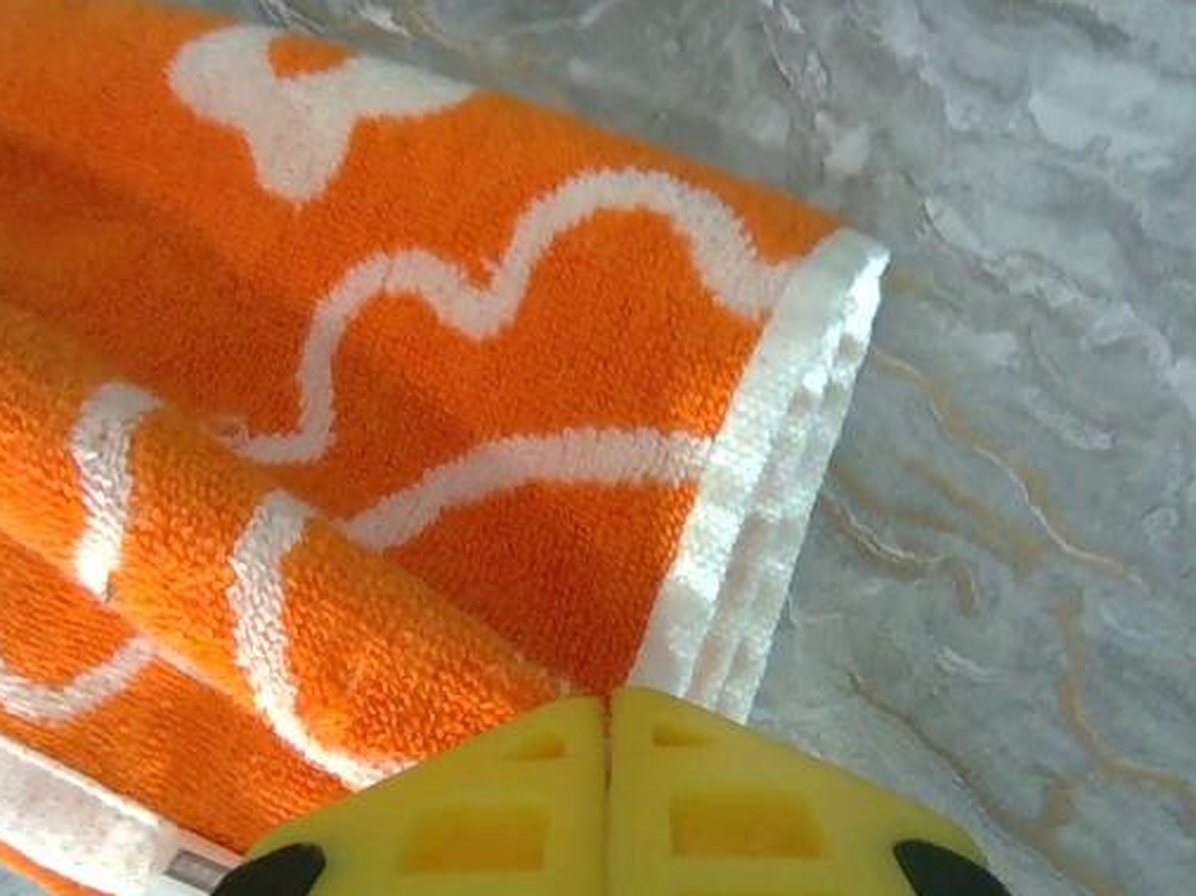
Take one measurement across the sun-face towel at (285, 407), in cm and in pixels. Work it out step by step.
Real size ≈ 12.4 cm
Endpoints: (182, 828), (371, 56)
Apparent size = √((371 − 182)² + (828 − 56)²) = 795 px
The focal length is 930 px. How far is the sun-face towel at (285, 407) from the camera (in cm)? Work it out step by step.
Depth = focal length × real size / apparent size = 930 × 12.4 / 795 = 14.5 cm
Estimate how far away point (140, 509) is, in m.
0.105
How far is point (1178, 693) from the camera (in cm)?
12.0
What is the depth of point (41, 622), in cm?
15.5
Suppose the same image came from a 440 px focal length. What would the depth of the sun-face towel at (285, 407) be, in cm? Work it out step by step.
Depth = focal length × real size / apparent size = 440 × 12.4 / 795 = 6.9 cm
